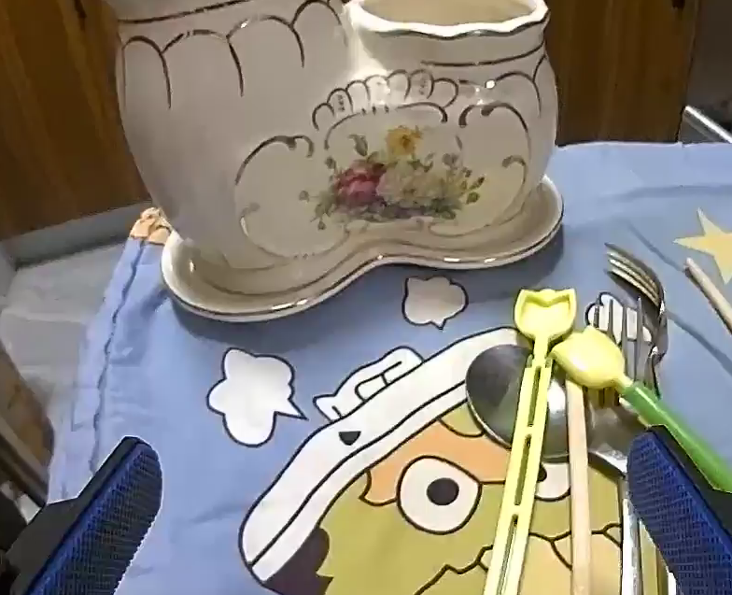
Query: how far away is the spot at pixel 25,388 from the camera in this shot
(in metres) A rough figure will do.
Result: Roughly 0.76 metres.
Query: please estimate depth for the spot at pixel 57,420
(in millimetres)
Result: About 855 millimetres.
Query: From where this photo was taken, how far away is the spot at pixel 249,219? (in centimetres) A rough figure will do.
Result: Around 20 centimetres.
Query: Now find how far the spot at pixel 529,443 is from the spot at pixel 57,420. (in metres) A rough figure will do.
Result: It comes to 0.90 metres.
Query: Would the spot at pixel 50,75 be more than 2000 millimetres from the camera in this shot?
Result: no
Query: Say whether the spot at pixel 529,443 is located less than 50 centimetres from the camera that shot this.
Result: yes
